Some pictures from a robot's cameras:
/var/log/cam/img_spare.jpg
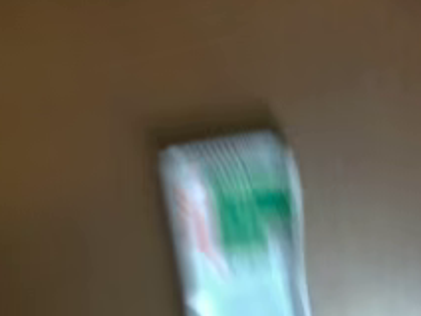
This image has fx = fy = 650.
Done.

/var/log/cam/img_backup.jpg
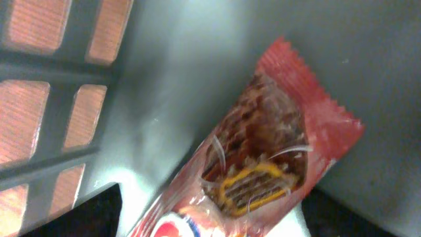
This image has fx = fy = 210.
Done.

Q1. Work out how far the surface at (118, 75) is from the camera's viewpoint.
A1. 10.6 cm

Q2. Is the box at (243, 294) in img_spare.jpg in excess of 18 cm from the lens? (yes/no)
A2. Yes

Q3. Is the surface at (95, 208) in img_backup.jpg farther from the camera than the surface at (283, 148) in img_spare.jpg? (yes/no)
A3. No

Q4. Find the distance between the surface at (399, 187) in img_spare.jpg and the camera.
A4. 28.3 cm

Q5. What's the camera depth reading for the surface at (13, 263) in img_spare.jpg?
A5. 28.6 cm

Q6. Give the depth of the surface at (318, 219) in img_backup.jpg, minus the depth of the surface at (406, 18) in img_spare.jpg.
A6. -19.6 cm

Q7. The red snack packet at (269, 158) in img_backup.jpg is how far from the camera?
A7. 8.0 cm

